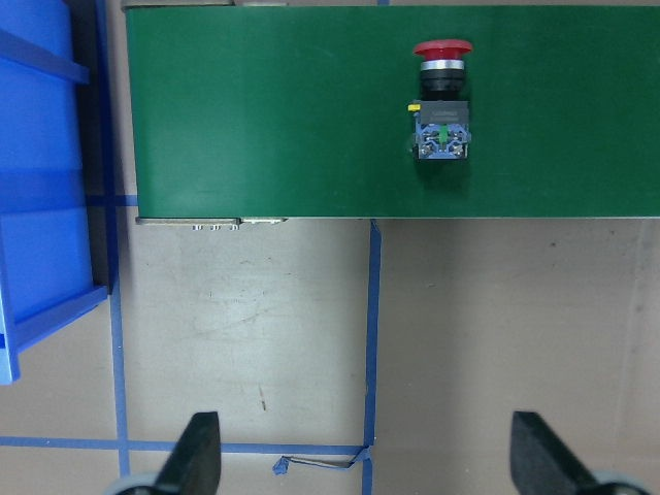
The alignment correction needed for the red-capped button in the tool frame is 0.059 metres right and 0.175 metres up.
The gap between the jaw tips and the blue plastic bin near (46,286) is about 0.310 metres.
